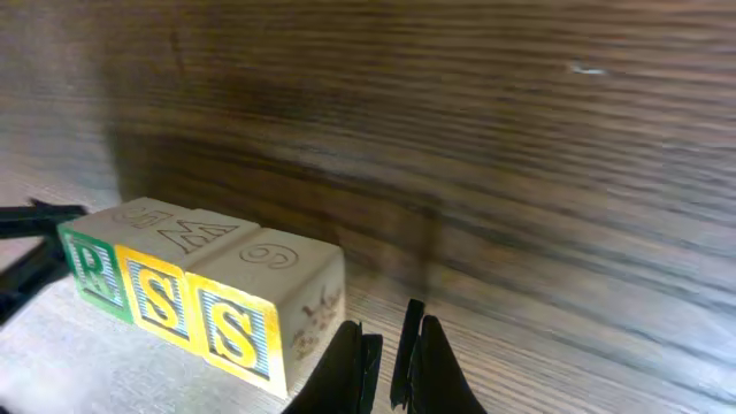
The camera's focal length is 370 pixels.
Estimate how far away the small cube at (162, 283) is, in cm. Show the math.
Actual span ≈ 4.1 cm
Opposite edges: (141, 325), (202, 209)
Apparent span = √((202 − 141)² + (325 − 209)²) = 131 px
Depth = focal length × actual span ÷ apparent span = 370 × 4.1 ÷ 131 = 11.6 cm
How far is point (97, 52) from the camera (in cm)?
13.0
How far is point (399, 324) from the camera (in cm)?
10.9
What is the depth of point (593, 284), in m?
0.081
